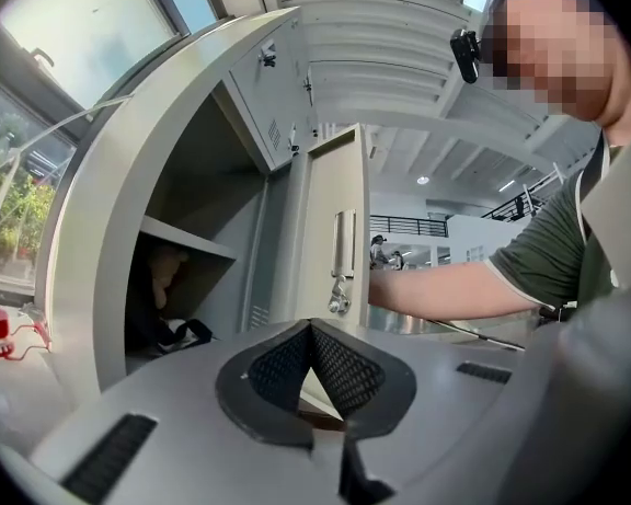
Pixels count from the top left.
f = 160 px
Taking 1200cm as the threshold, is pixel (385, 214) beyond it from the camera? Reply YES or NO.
NO.
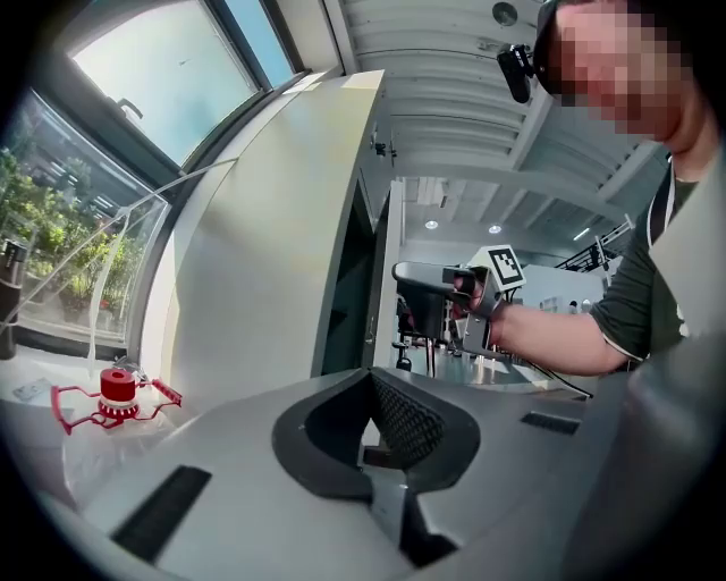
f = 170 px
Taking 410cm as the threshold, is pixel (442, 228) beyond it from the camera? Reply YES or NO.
YES.
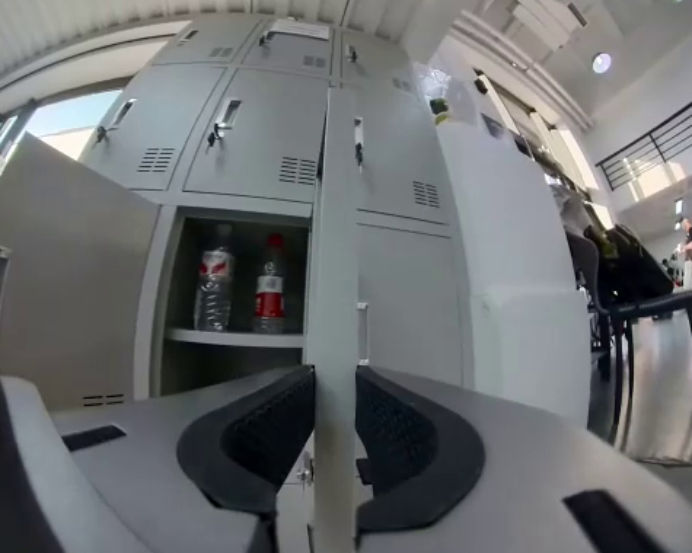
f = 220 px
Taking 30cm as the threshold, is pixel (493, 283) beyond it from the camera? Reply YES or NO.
YES.
